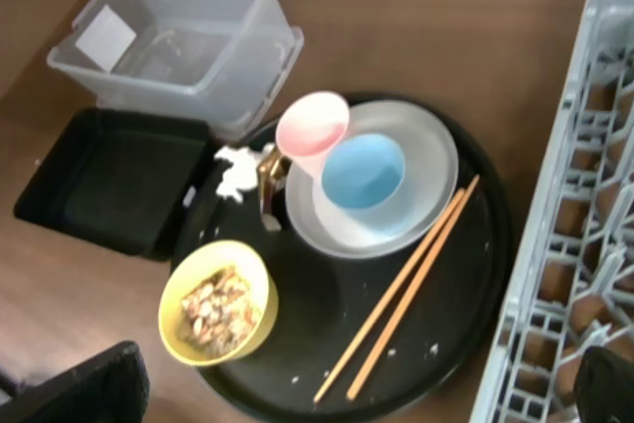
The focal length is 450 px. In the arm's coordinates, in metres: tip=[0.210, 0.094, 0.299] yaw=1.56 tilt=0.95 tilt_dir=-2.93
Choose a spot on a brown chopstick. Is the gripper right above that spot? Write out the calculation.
Brown chopstick: pixel (403, 307)
Where the gripper would land: (471, 421)
Error right in the image ≈ -0.050 m
Error up in the image ≈ 0.095 m
Image right, in the arm's axes = (cos(yaw), sin(yaw)) = (cos(1.56), sin(1.56)) = (0.011, 1.000)
Image up, in the arm's axes = (-sin(yaw), cos(yaw)) = (-1.000, 0.011)
Move = error right * image right + error up * image up = -0.050 * (0.011, 1.000) + 0.095 * (-1.000, 0.011) = (-0.096, -0.049) m
New position = tip + move = (0.210, 0.094) + (-0.096, -0.049) = (0.114, 0.045) m
Length of the move = sqrt((-0.096)^2 + (-0.049)^2) = 0.108 m
Lined up (within 0.02 m)? 0.108 >= 0.02, so no
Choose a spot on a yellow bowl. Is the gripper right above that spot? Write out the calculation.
Yellow bowl: pixel (223, 253)
Where the gripper would land: (471, 421)
Error right in the image ≈ -0.232 m
Error up in the image ≈ 0.158 m
Image right, in the arm's axes = (cos(yaw), sin(yaw)) = (cos(1.56), sin(1.56)) = (0.011, 1.000)
Image up, in the arm's axes = (-sin(yaw), cos(yaw)) = (-1.000, 0.011)
Move = error right * image right + error up * image up = -0.232 * (0.011, 1.000) + 0.158 * (-1.000, 0.011) = (-0.161, -0.230) m
New position = tip + move = (0.210, 0.094) + (-0.161, -0.230) = (0.049, -0.136) m
Length of the move = sqrt((-0.161)^2 + (-0.230)^2) = 0.281 m
Lined up (within 0.02 m)? 0.281 >= 0.02, so no
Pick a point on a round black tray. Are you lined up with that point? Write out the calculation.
Round black tray: pixel (329, 288)
Where the gripper would land: (471, 421)
Error right in the image ≈ -0.125 m
Error up in the image ≈ 0.122 m
Image right, in the arm's axes = (cos(yaw), sin(yaw)) = (cos(1.56), sin(1.56)) = (0.011, 1.000)
Image up, in the arm's axes = (-sin(yaw), cos(yaw)) = (-1.000, 0.011)
Move = error right * image right + error up * image up = -0.125 * (0.011, 1.000) + 0.122 * (-1.000, 0.011) = (-0.123, -0.124) m
New position = tip + move = (0.210, 0.094) + (-0.123, -0.124) = (0.087, -0.030) m
Length of the move = sqrt((-0.123)^2 + (-0.124)^2) = 0.175 m
Lined up (within 0.02 m)? 0.175 >= 0.02, so no
